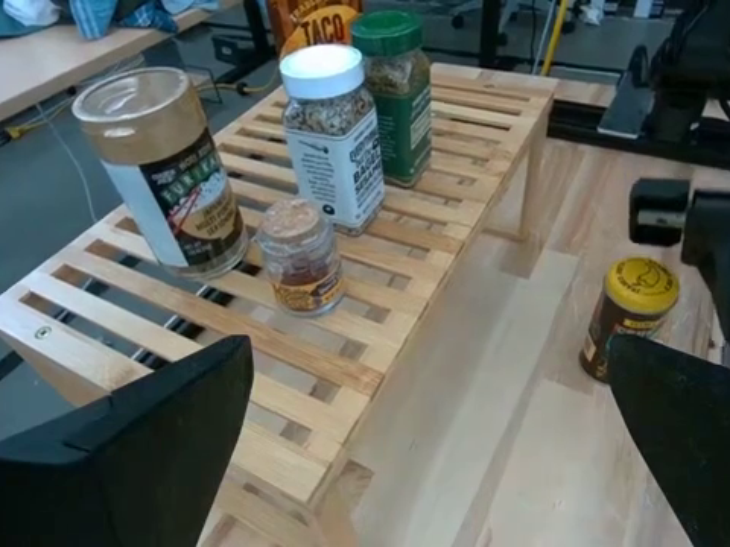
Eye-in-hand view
Do you know how wide the tan-lidded jar at pixel <139, 113> is? Answer in meters. Number only.

0.056

I'd like to know the distance between the yellow lid at pixel <639, 281> and the tan-lidded jar at pixel <139, 113>. Answer in meters. Number only.

0.339

Depth reading at the tan-lidded jar at pixel <139, 113>? Answer in meters. Number only.

0.231

I want to know how far the yellow lid is from the camera. Answer in meters. Number only.

0.357

I'm curious how long the tan-lidded jar at pixel <139, 113> is. Answer in meters. Number only.

0.121

